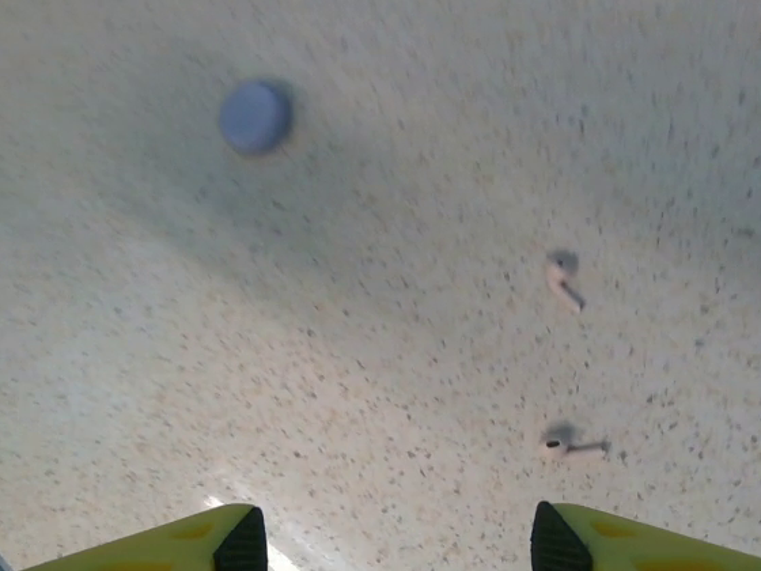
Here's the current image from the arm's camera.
how much left or right till im lined up with the small bluish-grey round disc at pixel x=256, y=117
Measure in cm.
9.1 cm left, approximately.
Robot, how far forward along the approach axis is the small bluish-grey round disc at pixel x=256, y=117 from your fingertips, in cm?
About 30.7 cm.
